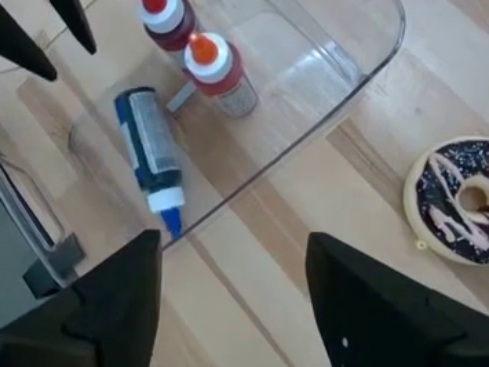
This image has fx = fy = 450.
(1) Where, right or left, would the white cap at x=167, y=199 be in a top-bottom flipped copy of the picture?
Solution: Left
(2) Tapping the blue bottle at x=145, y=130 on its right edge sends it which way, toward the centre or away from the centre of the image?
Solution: Away from the centre
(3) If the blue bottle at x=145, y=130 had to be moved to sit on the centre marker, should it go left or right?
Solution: Right
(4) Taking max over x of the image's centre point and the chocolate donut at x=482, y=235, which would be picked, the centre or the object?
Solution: The object
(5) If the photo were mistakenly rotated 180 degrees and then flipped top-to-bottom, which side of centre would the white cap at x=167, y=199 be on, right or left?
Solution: Right
